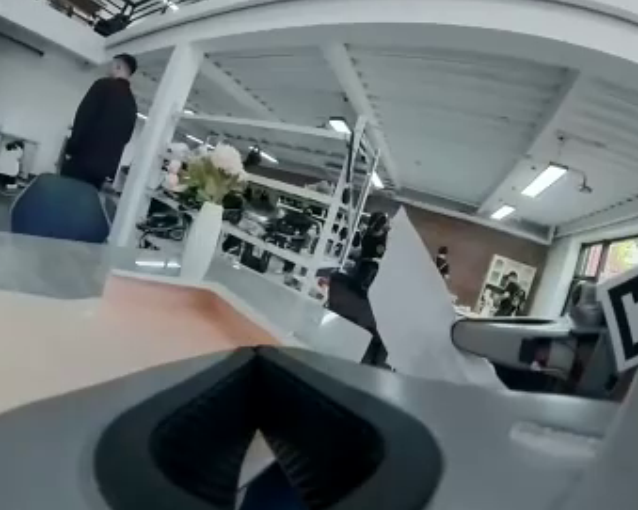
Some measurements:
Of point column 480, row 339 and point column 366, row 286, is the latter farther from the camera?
Yes.

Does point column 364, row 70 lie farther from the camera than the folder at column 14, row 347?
Yes.

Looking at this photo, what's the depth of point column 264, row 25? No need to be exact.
About 1.9 m.

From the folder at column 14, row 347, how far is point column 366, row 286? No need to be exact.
About 1.5 m.

